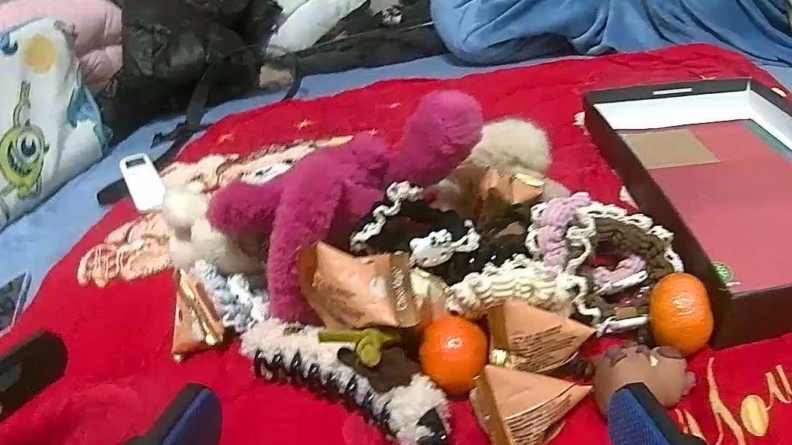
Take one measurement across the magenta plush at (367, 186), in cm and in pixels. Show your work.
True span ≈ 13.9 cm
Edges: (267, 255), (481, 109)
Span in pixels = √((481 − 267)² + (255 − 109)²) = 259 px
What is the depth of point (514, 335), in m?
0.195
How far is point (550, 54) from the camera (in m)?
0.757
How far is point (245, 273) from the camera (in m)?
0.284
